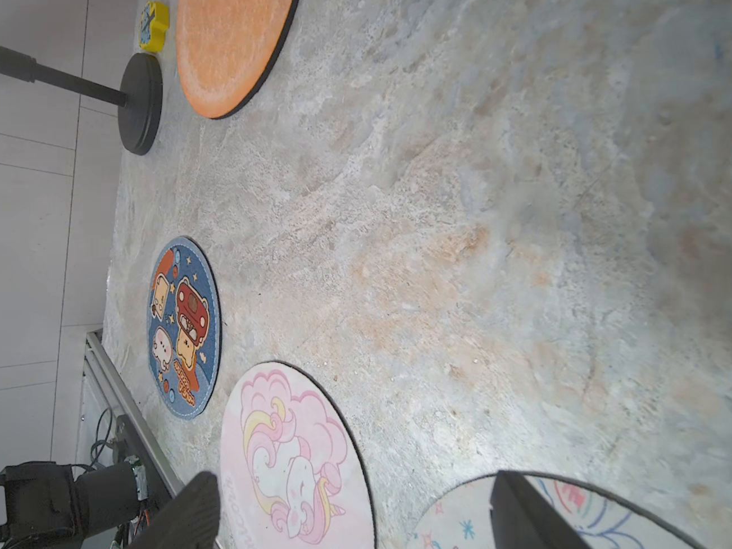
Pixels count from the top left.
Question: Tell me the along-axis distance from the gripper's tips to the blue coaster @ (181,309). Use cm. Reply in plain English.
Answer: Measured along the approach axis, the fingertips are short of the blue coaster @ (181,309) by 28.5 centimetres.

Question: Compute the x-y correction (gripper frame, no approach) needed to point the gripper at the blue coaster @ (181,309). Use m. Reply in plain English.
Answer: To center the blue coaster @ (181,309) on the tool axis, the gripper moves 0.194 metres left and 0.135 metres down.

